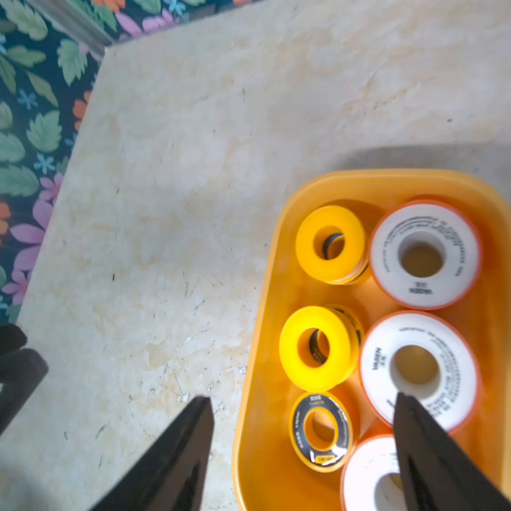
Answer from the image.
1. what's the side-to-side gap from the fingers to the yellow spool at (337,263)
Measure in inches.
About 1.3 in to the right, I think.
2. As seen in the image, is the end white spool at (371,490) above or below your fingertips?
The end white spool at (371,490) appears below the fingertips in the image.
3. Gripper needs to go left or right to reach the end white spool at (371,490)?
I'm going with right.
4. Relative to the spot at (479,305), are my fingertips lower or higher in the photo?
The fingertips are lower in the photo.
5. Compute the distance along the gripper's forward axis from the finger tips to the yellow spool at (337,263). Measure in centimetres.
Approx. 12.9 cm.
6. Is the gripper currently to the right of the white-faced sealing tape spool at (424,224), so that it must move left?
no
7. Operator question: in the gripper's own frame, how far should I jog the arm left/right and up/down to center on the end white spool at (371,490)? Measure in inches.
Go 1.8 in to the right and 4.2 in down.
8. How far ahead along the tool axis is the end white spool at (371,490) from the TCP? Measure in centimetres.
3.0 cm ahead.
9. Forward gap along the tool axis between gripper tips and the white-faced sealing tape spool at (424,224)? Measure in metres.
That'd be 0.120 m.
